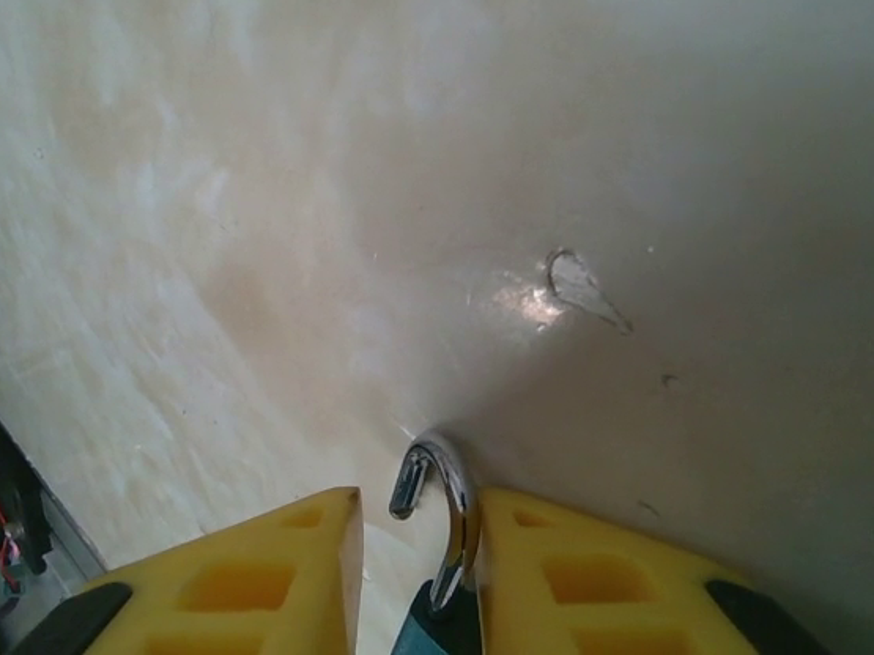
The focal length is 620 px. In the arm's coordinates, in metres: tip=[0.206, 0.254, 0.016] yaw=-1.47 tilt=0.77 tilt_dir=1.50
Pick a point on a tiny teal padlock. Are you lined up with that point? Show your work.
Tiny teal padlock: at (443, 616)
Going straight down, the gripper lands at: (444, 499)
Offset right in the image ≈ 0.007 m
Offset up in the image ≈ -0.012 m
Image right, in the arm's axes = (cos(yaw), sin(yaw)) = (cos(-1.47), sin(-1.47)) = (0.101, -0.995)
Image up, in the arm's axes = (-sin(yaw), cos(yaw)) = (0.995, 0.101)
Move = offset right * image right + offset up * image up = 0.007 * (0.101, -0.995) + (-0.012) * (0.995, 0.101) = (-0.011, -0.008) m
New position = tip + move = (0.206, 0.254) + (-0.011, -0.008) = (0.195, 0.246) m
Distance to move = sqrt((-0.011)^2 + (-0.008)^2) = 0.014 m
Lined up (within 0.02 m)? 0.014 < 0.02, so yes
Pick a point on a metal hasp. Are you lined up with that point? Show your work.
Metal hasp: at (430, 451)
Going straight down, the gripper lands at: (444, 499)
Offset right in the image ≈ -0.001 m
Offset up in the image ≈ 0.010 m
Image right, in the arm's axes = (cos(yaw), sin(yaw)) = (cos(-1.47), sin(-1.47)) = (0.101, -0.995)
Image up, in the arm's axes = (-sin(yaw), cos(yaw)) = (0.995, 0.101)
Move = offset right * image right + offset up * image up = -0.001 * (0.101, -0.995) + 0.010 * (0.995, 0.101) = (0.010, 0.002) m
New position = tip + move = (0.206, 0.254) + (0.010, 0.002) = (0.216, 0.256) m
Distance to move = sqrt(0.010^2 + 0.002^2) = 0.010 m
Lined up (within 0.02 m)? 0.010 < 0.02, so yes
